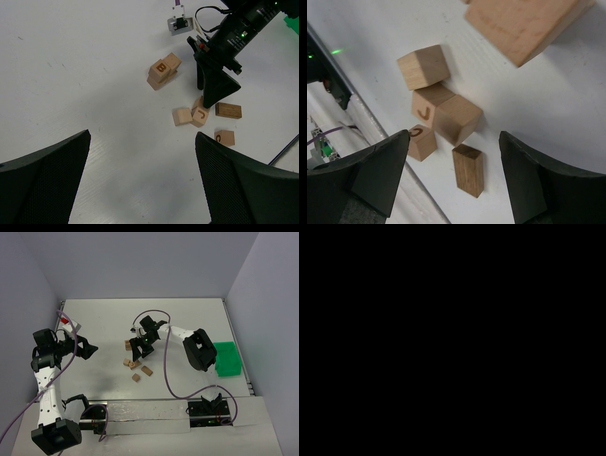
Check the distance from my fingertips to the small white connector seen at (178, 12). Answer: Around 0.247 m.
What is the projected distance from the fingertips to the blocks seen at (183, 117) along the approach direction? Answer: Around 0.152 m.
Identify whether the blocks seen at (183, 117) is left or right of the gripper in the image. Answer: Right.
